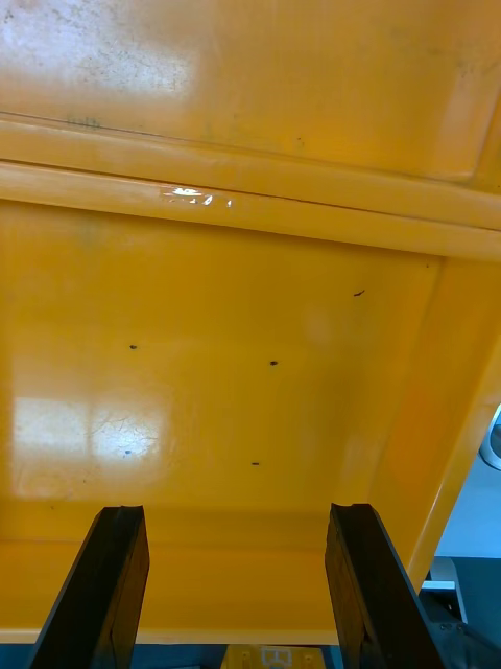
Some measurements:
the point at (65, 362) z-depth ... 10.6 inches
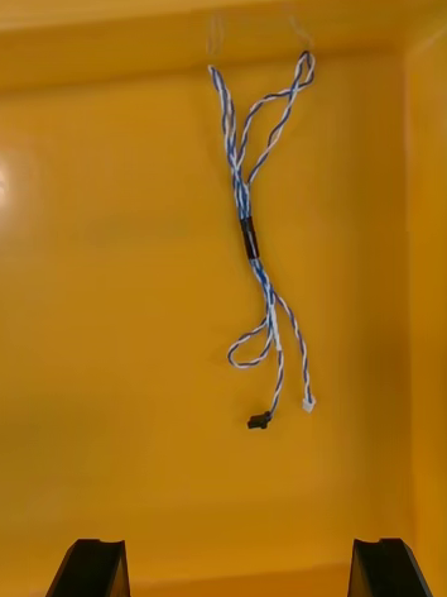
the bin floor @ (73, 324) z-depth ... 9.7 inches
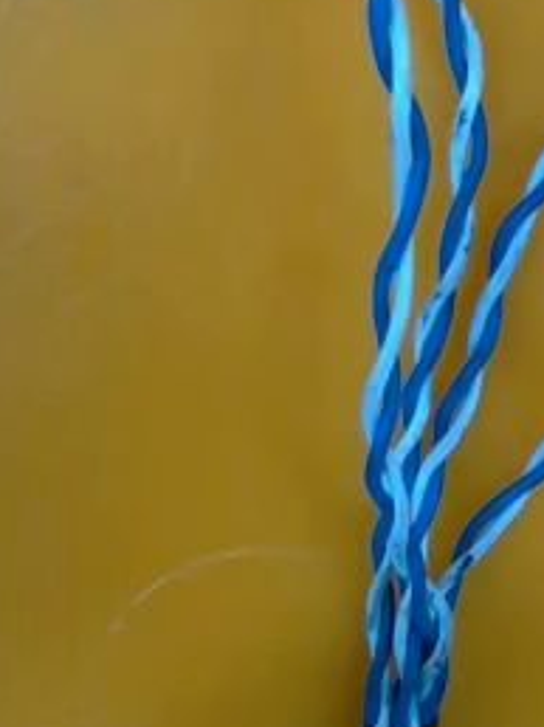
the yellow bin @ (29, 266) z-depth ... 3.3 inches
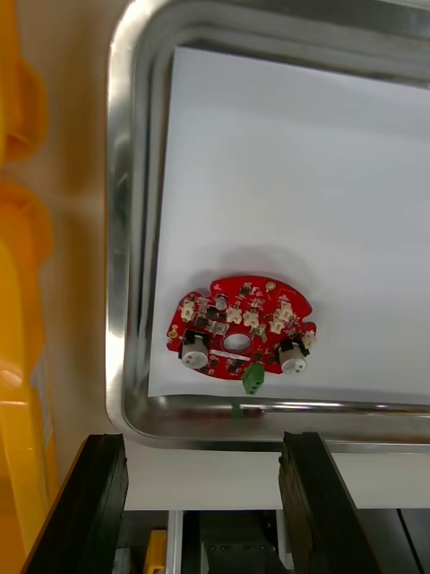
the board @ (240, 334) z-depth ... 8.9 inches
